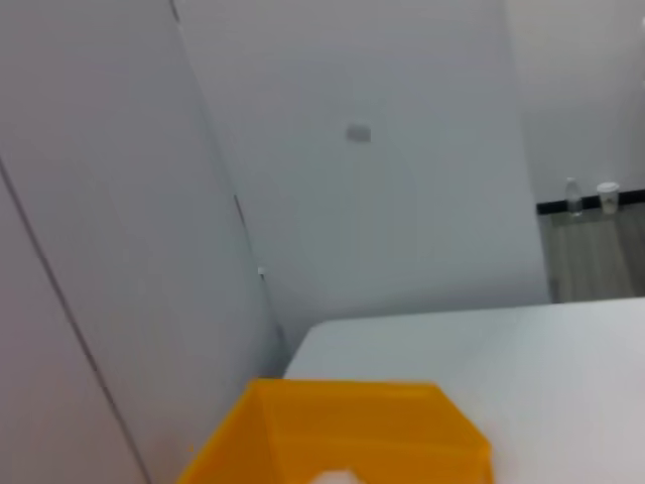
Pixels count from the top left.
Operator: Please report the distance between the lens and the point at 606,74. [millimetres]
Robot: About 2291mm from the camera.
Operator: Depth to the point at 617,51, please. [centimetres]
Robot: Looks like 225.2cm.
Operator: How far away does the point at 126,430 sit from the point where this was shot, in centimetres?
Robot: The depth is 54.5cm.
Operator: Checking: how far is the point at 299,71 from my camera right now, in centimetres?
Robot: Its depth is about 77.4cm.
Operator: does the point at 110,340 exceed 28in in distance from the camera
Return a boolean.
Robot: false
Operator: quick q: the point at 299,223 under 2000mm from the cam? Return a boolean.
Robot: true
